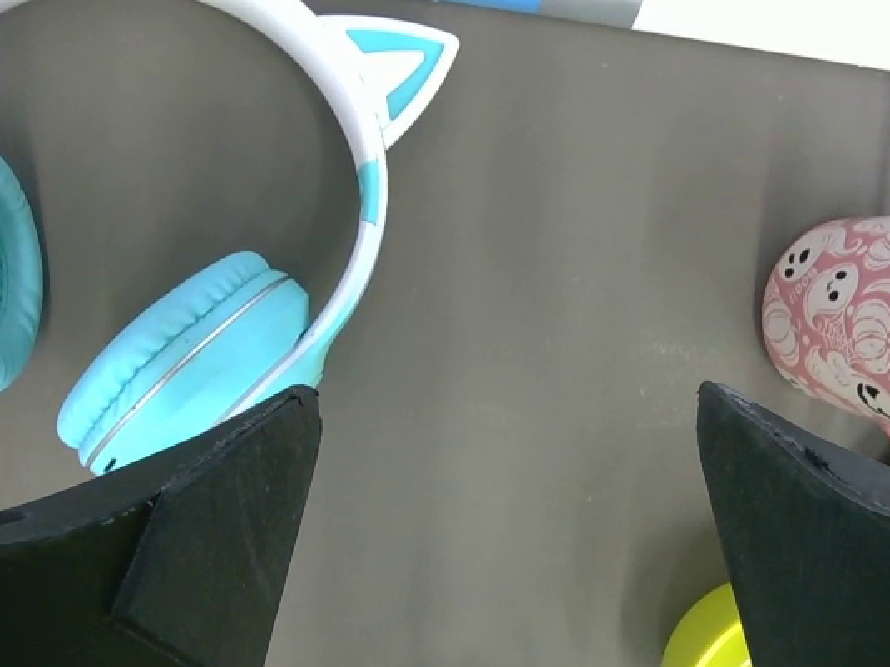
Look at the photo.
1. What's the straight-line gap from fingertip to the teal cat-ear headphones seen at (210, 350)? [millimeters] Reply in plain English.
Estimated at 101 mm.
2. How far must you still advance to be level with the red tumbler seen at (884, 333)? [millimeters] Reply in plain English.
The red tumbler seen at (884, 333) is 59 mm ahead.
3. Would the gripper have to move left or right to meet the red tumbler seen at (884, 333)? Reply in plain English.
Going by the photo, right.
